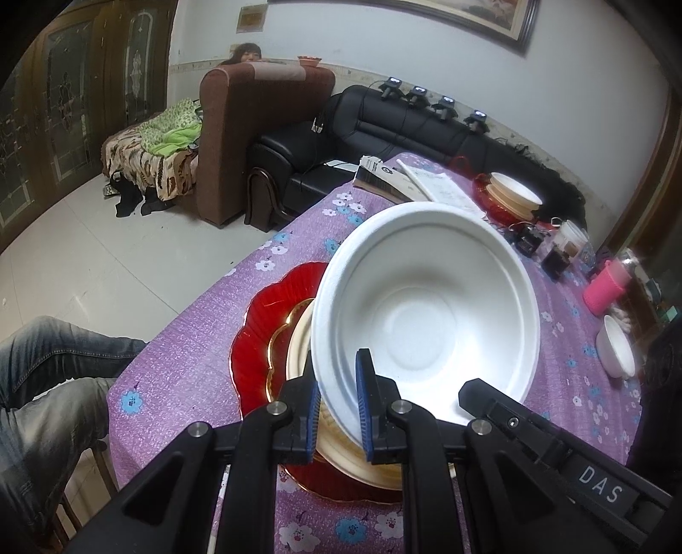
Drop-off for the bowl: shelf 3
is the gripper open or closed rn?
Partly open, jaws at the rim
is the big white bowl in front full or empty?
The big white bowl in front is empty.
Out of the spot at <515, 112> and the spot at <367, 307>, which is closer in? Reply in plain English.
I'd say the spot at <367, 307>.
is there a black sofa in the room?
Yes, against the wall
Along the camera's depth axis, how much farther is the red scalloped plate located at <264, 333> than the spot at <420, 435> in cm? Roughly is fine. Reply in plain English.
That's about 11 cm.
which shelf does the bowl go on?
The bowl goes on shelf 3.
